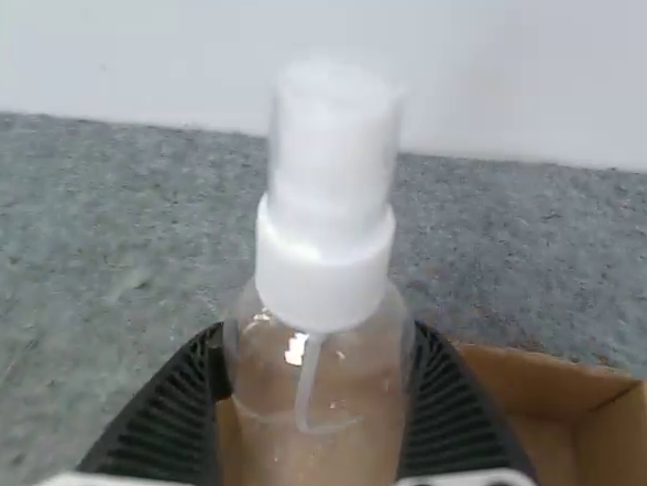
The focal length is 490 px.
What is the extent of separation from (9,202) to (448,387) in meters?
0.28

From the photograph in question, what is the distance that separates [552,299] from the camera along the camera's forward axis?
25.2 centimetres

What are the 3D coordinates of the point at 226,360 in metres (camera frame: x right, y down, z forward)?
(-0.024, 0.029, 0.123)

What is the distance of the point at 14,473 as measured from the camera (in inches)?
8.05

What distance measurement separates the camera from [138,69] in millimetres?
285

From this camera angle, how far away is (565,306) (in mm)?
250

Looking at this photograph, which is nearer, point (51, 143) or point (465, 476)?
point (465, 476)

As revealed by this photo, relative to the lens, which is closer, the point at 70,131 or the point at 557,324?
the point at 557,324

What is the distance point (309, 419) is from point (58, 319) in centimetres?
18.3

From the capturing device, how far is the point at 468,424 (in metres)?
0.10

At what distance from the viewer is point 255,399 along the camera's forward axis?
0.397 feet

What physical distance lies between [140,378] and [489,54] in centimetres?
23.3

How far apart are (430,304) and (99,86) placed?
230mm

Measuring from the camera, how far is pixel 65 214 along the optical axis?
287 mm

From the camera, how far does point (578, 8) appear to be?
227 mm

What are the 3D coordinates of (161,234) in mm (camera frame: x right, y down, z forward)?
(-90, -5, 280)

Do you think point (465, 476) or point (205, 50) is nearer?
point (465, 476)

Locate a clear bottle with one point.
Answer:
(319, 381)
